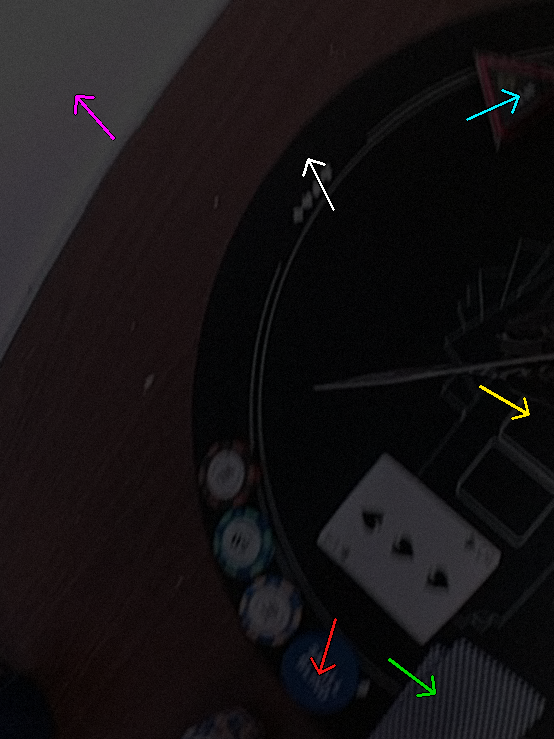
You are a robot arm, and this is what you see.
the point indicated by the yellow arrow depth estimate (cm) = 27
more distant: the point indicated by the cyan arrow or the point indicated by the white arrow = point indicated by the white arrow
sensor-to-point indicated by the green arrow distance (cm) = 26
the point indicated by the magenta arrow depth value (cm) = 42
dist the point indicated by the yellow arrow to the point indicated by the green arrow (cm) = 15
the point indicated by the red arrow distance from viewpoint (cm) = 29
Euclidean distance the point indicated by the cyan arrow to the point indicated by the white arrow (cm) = 14
